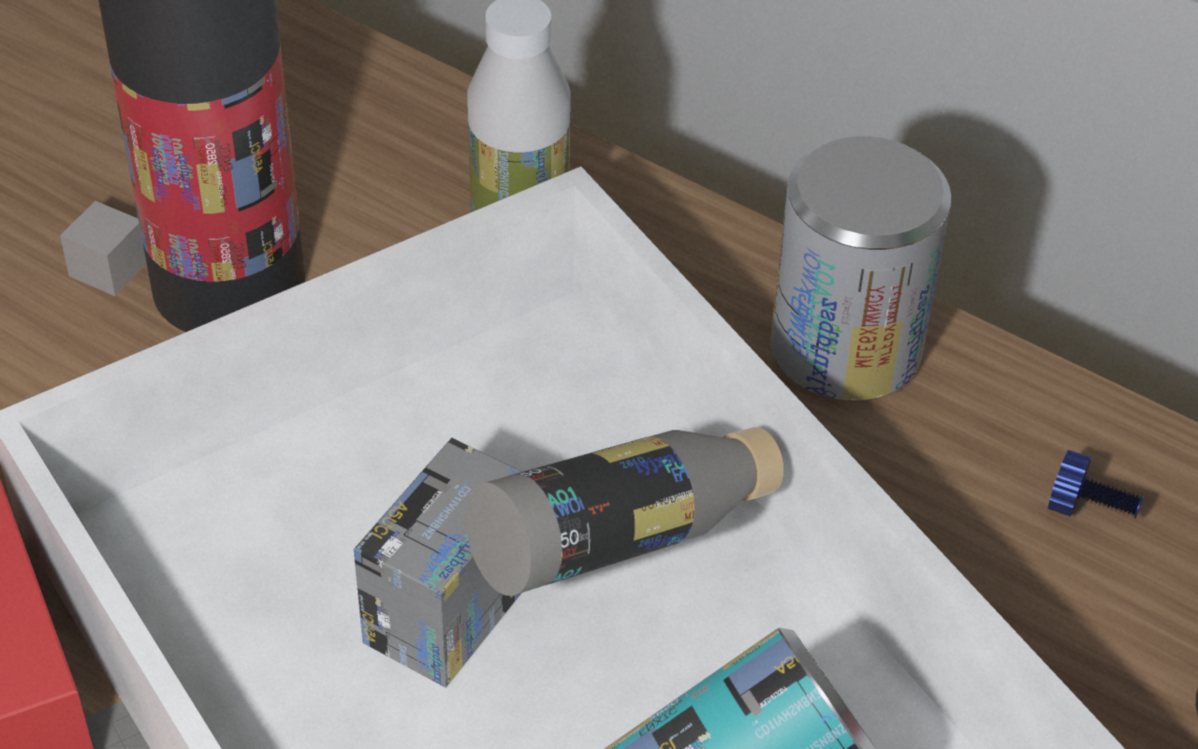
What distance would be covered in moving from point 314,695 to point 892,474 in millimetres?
288

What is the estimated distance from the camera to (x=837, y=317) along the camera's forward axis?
40.02 inches

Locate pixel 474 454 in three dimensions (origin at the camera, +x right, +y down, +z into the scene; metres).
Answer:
(-0.053, 0.034, 0.941)

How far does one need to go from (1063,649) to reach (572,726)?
219 millimetres

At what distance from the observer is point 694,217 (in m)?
1.145

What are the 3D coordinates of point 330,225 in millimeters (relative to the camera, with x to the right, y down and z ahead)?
(-137, -76, 1135)

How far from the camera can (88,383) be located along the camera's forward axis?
95.8cm

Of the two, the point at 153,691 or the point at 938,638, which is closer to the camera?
the point at 153,691

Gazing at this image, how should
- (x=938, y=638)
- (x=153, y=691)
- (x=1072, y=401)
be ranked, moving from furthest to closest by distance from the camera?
(x=1072, y=401) > (x=938, y=638) > (x=153, y=691)

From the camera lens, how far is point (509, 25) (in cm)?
100.7

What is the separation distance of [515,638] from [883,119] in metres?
0.432

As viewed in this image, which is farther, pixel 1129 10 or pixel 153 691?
pixel 1129 10

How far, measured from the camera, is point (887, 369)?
104.4 cm

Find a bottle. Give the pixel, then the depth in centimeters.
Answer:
(614, 504), 89.2 centimeters

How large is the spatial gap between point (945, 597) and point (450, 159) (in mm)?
406

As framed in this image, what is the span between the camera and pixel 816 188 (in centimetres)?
100.0

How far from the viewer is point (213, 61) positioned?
95.6cm

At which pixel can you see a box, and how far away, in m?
[430, 570], 0.899 m

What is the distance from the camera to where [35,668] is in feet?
2.872
